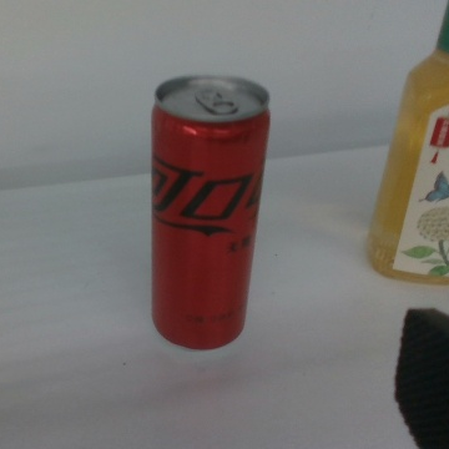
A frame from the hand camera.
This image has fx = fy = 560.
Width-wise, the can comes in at 5.3cm.
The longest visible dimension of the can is 15.2cm.
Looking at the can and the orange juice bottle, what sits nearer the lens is the can.
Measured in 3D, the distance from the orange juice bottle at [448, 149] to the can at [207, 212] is 15.2cm.
